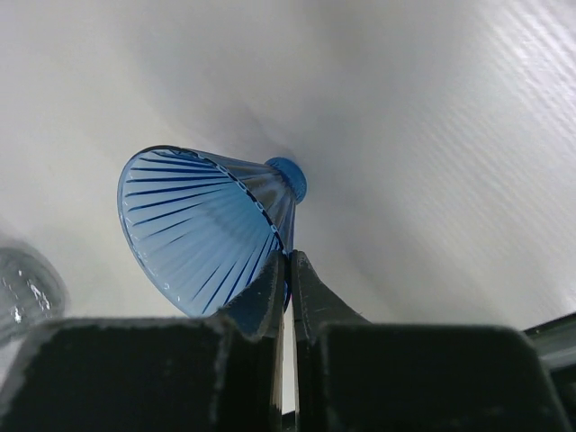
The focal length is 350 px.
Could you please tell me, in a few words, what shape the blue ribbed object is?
A hollow, open cone
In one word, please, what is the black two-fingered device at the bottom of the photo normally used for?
Gripping
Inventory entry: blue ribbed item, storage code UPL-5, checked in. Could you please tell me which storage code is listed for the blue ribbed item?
The storage code listed is UPL-5.
Give an estimate of the distance between the dripper @ 202,229 and the surface at 130,238. A rough figure will do.
roughly 0.04 meters
Tell me how far into the scene the surface at 287,126 sits, measured from the camera. A rough figure will do.
roughly 0.20 meters
The surface at 423,252 to the surface at 115,81, how far? A rough figure will do.
roughly 0.23 meters
From where this photo was taken, how far away is the surface at 180,199? A rough figure will do.
roughly 0.19 meters
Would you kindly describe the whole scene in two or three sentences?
A blue, see-through, ribbed cone is at the tips of a black gripper, above a pale, smooth surface. Part of a clear, rounded object is visible at the left edge, and something dark is at the lower right.
